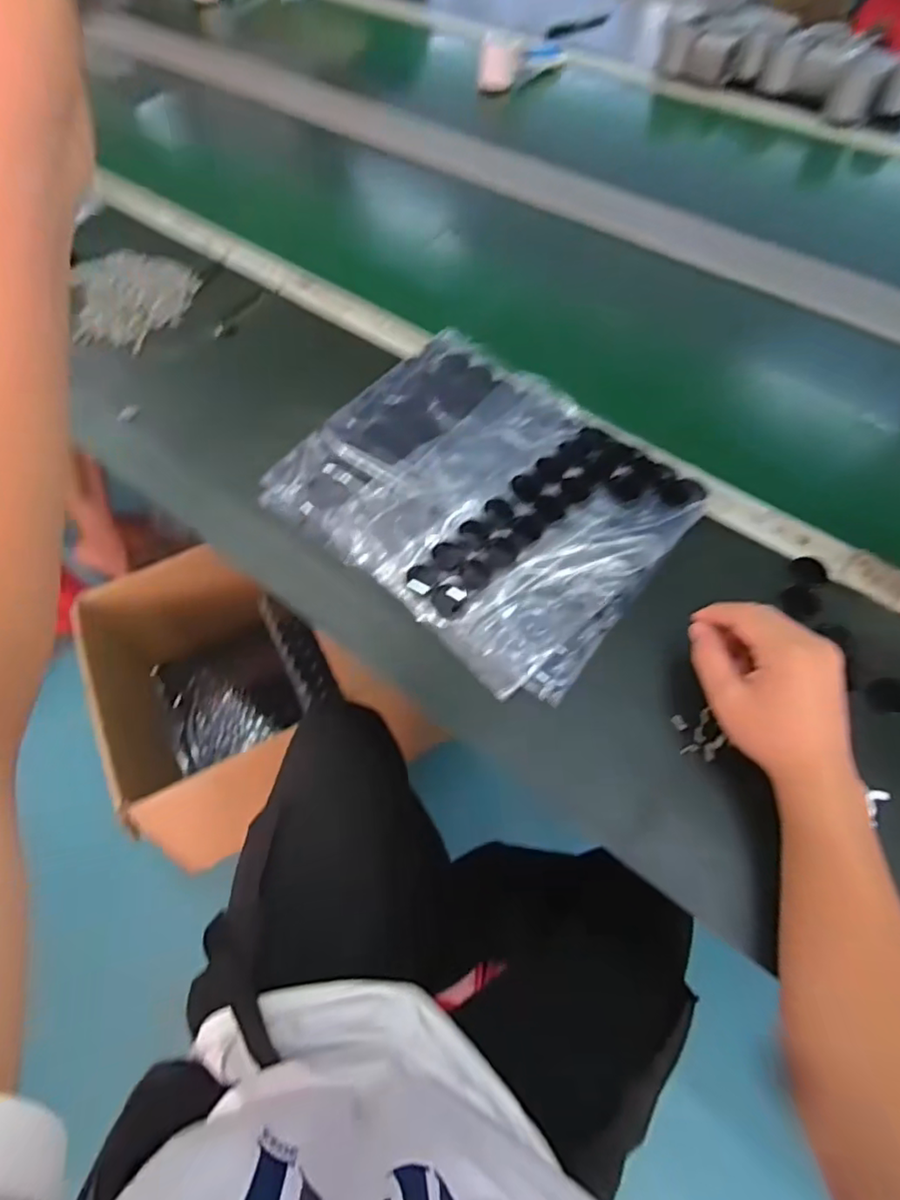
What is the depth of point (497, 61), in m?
0.972
